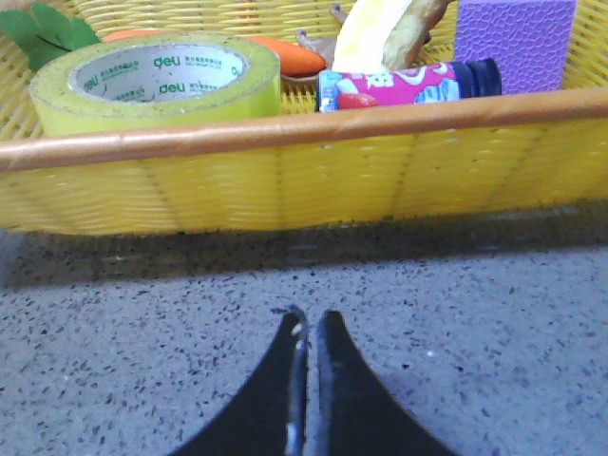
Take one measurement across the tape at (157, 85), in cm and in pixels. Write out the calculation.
Actual size ≈ 10.8 cm
Edge pixels: (30, 91), (280, 70)
Size in pixels = sqrt((280 - 30)^2 + (91 - 70)^2) = 251 px
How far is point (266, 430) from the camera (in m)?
0.068
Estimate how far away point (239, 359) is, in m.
0.160
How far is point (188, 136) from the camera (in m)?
0.139
